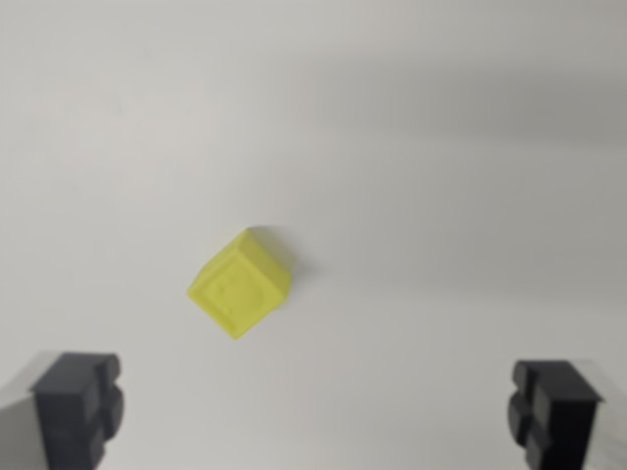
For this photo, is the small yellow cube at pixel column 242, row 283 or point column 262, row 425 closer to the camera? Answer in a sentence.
Comparing the small yellow cube at pixel column 242, row 283 with point column 262, row 425, the nearer to the camera is the small yellow cube at pixel column 242, row 283.
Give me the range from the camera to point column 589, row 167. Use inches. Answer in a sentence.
From where the picture was taken, point column 589, row 167 is about 15.3 in away.
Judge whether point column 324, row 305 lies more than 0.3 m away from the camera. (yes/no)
Yes.
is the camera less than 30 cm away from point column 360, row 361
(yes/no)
No.
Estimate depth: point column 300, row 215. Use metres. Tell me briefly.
Point column 300, row 215 sits 0.402 m from the camera.
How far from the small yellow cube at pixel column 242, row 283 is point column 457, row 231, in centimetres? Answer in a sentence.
Measured in 3D, the distance from point column 457, row 231 to the small yellow cube at pixel column 242, row 283 is 17.8 cm.
